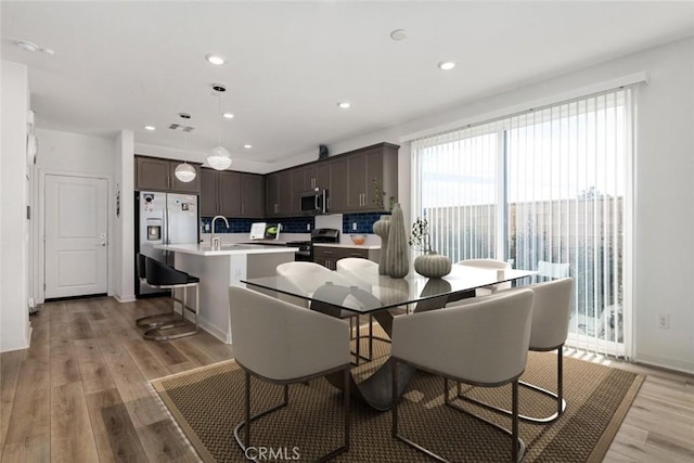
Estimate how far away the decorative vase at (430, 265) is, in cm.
217.4
